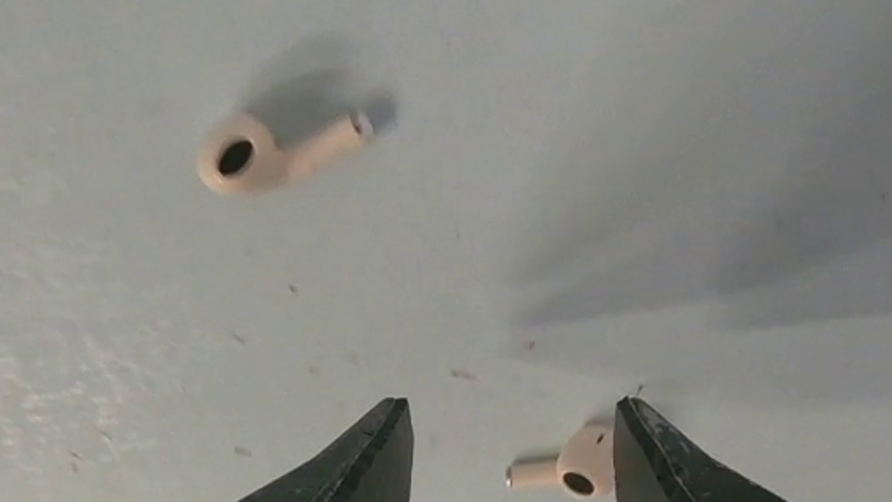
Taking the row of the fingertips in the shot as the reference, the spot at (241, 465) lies below it.
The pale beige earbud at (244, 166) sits 67 mm from the gripper's fingertips.
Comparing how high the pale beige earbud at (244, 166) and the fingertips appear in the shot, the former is higher.
